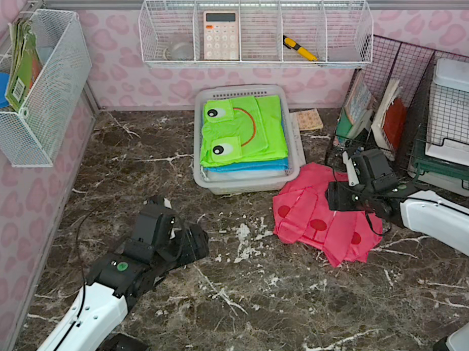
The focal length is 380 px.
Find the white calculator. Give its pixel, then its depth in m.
(221, 39), 0.959 m
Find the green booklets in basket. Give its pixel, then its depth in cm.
(27, 61), 74.3 cm
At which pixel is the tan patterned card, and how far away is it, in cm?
(307, 120), 119.1 cm
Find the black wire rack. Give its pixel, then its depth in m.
(463, 120), 0.914 m
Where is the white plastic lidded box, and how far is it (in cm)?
(463, 122), 90.7 cm
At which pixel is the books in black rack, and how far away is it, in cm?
(389, 126), 107.6 cm
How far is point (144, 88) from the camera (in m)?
1.219
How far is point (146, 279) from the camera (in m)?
0.580
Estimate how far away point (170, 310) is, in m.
0.838
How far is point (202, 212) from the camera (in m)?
0.994
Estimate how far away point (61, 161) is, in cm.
109.2
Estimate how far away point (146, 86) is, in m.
1.212
